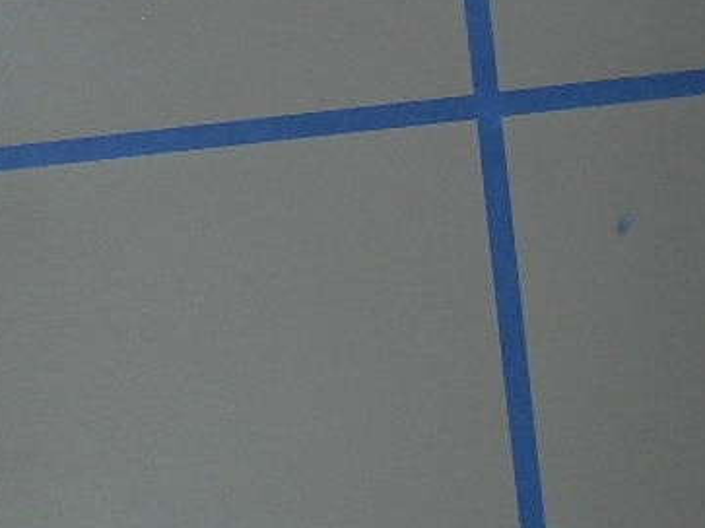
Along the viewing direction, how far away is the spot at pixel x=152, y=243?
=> 37 centimetres
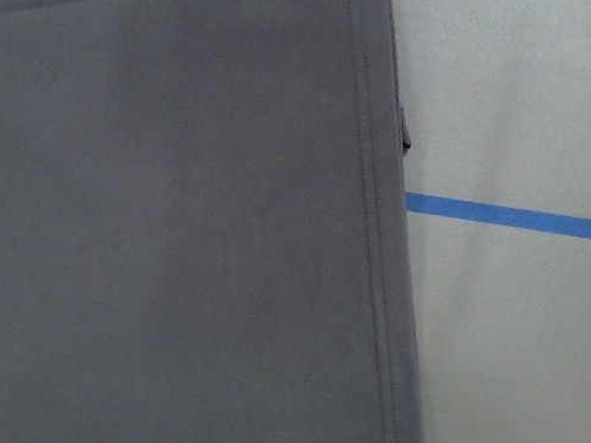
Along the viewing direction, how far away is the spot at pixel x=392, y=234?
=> 30 centimetres
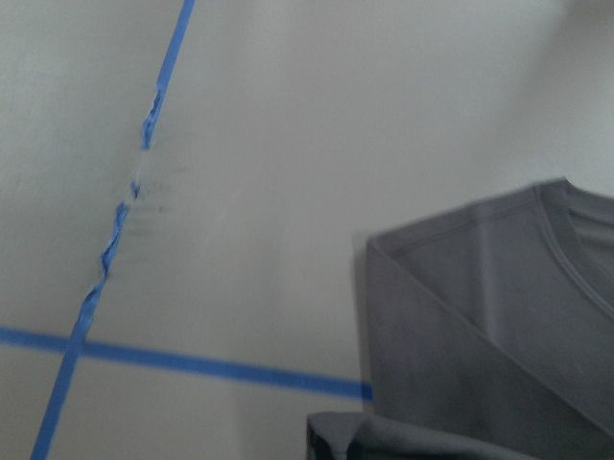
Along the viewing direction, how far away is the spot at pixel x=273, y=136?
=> 34 centimetres
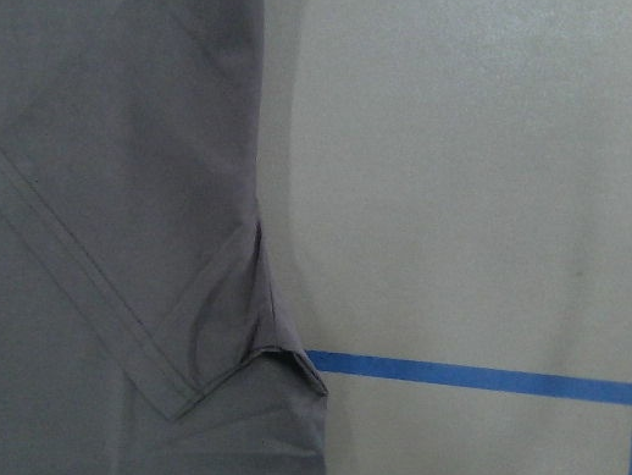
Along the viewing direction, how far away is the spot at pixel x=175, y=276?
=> 28 centimetres
